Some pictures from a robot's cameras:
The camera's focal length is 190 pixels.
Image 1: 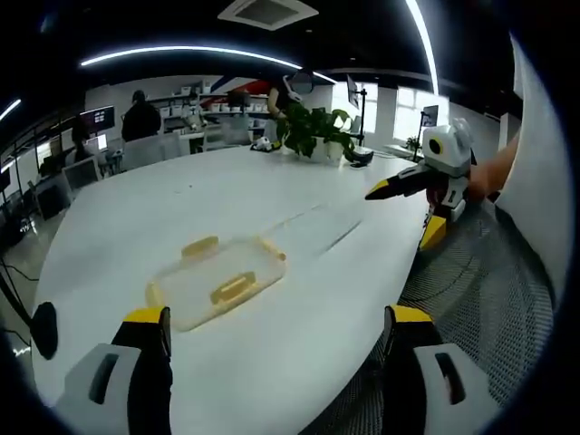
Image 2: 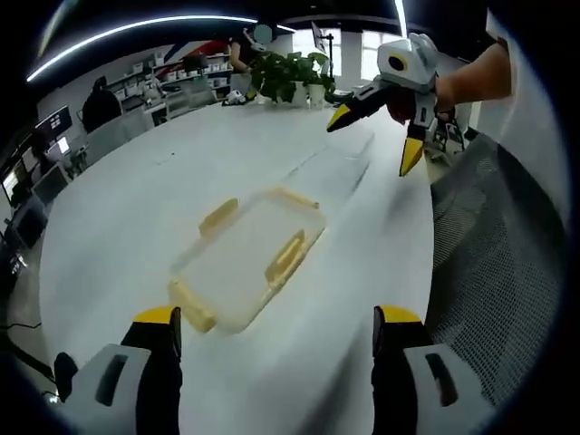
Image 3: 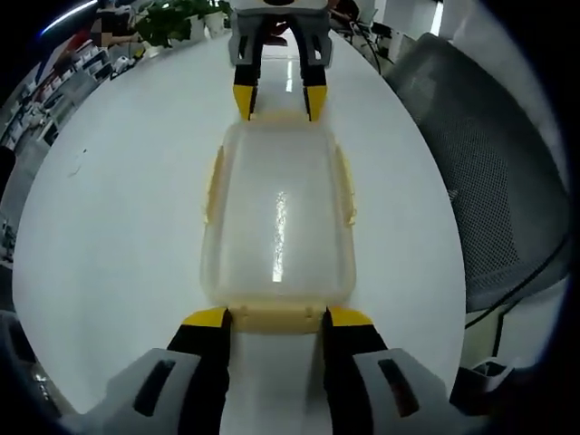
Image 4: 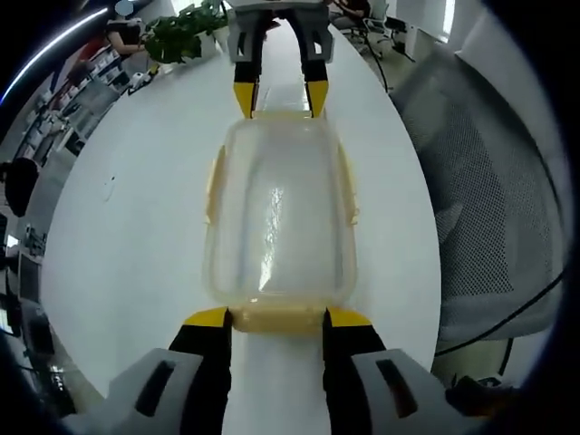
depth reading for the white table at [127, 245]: 23.3 cm
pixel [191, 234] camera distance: 22.2 cm
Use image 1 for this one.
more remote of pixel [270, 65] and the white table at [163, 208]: pixel [270, 65]
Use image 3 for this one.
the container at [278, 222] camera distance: 13.8 cm
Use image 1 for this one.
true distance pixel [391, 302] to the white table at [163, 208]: 50.8 cm
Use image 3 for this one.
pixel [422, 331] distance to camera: 11.1 cm
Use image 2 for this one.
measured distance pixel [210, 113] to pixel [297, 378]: 103.5 cm
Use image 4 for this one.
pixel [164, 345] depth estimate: 17.0 cm
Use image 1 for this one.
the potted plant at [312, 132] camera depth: 76.8 cm
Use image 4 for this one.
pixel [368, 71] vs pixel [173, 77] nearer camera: pixel [368, 71]
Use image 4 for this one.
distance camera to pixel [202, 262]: 20.7 cm
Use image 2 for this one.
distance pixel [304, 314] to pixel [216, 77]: 442.4 cm
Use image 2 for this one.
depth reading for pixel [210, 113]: 81.0 cm
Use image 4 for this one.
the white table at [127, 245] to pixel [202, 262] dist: 16.4 cm
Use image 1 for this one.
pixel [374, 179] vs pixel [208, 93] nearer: pixel [374, 179]
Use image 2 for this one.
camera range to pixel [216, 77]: 300.6 cm
